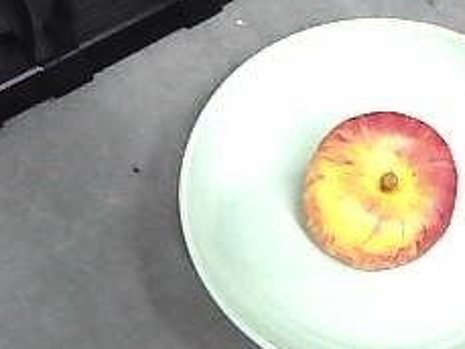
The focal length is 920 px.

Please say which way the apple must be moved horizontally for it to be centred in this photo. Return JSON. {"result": "left"}
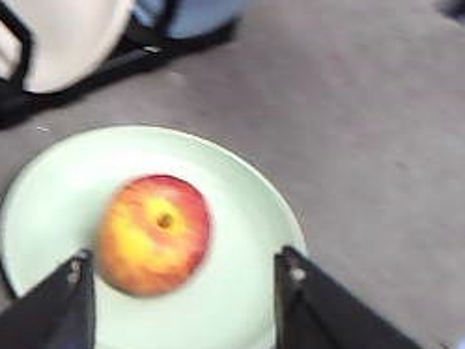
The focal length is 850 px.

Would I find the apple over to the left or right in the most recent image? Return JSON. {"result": "left"}
